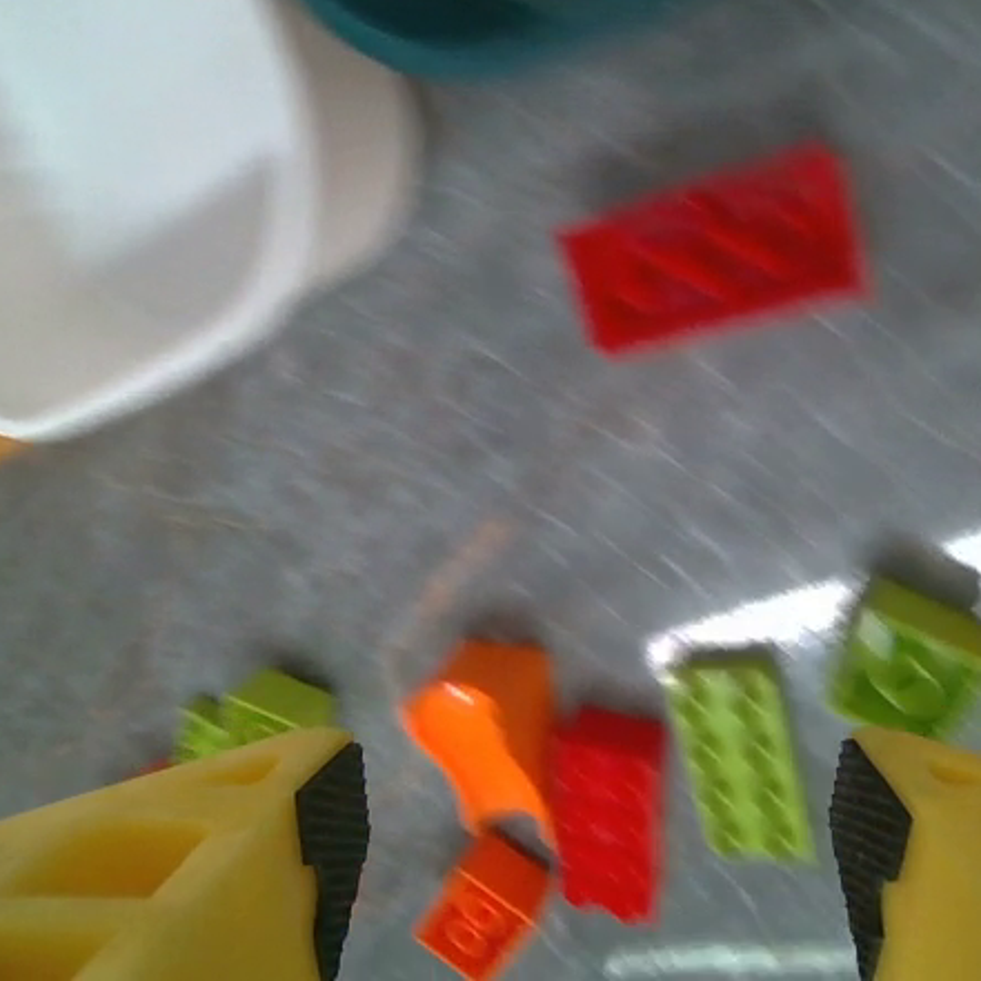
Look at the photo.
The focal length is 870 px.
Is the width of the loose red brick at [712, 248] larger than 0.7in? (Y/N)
Y

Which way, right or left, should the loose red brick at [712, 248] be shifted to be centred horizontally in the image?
left

